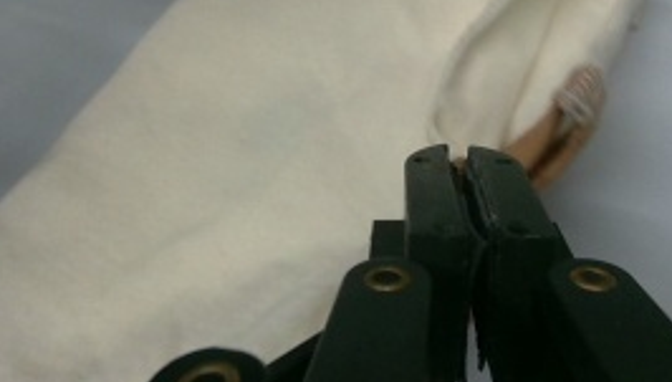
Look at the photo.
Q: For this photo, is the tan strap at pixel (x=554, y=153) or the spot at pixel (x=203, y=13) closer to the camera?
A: The tan strap at pixel (x=554, y=153).
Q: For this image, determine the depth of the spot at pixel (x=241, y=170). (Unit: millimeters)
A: Approx. 161 millimeters.
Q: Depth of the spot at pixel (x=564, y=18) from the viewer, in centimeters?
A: Approx. 12.9 centimeters.
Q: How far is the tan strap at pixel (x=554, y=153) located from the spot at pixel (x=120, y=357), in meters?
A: Approx. 0.116 meters.
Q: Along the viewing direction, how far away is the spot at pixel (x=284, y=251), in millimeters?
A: Approx. 144 millimeters.
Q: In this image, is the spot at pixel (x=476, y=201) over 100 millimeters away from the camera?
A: No.
